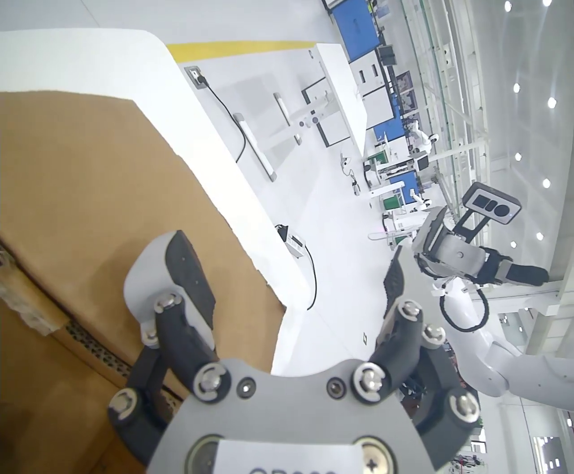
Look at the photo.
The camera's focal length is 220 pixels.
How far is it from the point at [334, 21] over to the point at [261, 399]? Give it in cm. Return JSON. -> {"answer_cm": 608}
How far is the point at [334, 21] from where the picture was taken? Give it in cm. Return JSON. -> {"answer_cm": 409}
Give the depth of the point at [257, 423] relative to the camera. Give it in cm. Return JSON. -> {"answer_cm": 5}
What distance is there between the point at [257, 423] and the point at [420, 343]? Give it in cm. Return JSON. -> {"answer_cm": 6}
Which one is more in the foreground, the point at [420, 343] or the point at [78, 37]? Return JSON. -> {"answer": "point at [420, 343]"}
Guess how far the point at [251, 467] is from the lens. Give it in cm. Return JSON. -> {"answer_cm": 4}
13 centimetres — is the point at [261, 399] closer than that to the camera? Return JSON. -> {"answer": true}
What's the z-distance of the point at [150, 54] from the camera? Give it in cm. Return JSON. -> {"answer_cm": 29}
